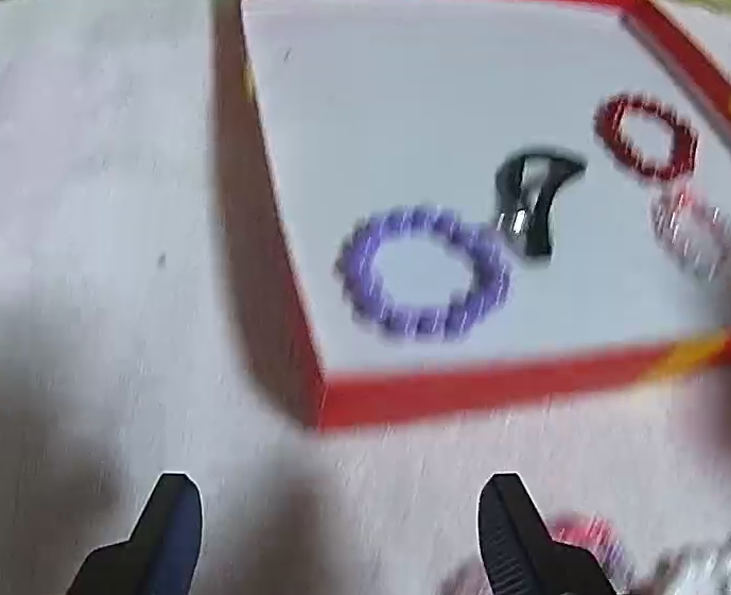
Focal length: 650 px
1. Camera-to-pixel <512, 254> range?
about 9.5 inches
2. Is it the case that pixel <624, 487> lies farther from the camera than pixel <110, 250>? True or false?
false
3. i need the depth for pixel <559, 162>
about 10.8 inches
